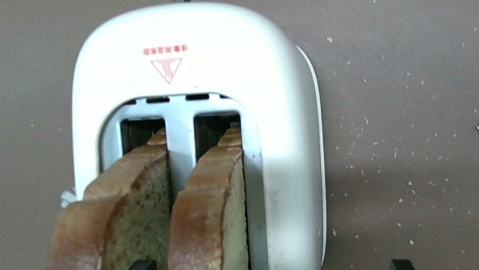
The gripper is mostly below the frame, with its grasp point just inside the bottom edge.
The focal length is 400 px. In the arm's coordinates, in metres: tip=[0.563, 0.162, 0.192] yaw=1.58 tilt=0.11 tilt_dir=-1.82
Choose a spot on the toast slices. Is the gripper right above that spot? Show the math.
Toast slices: at (157, 247)
Where the gripper would land: (287, 233)
Gap right in the picture ~ -0.062 m
Gap up in the picture ~ -0.002 m
Picture right, in the arm's axes = (cos(yaw), sin(yaw)) = (cos(1.58), sin(1.58)) = (-0.009, 1.000)
Picture up, in the arm's axes = (-sin(yaw), cos(yaw)) = (-1.000, -0.009)
Move = gap right * picture right + gap up * picture up = -0.062 * (-0.009, 1.000) + (-0.002) * (-1.000, -0.009) = (0.003, -0.062) m
Goal = tip + move = (0.563, 0.162) + (0.003, -0.062) = (0.566, 0.100) m
Length of the move = sqrt(0.003**2 + (-0.062)**2) = 0.062 m
Lined up (within 0.02 m)? 0.062 >= 0.02, so no
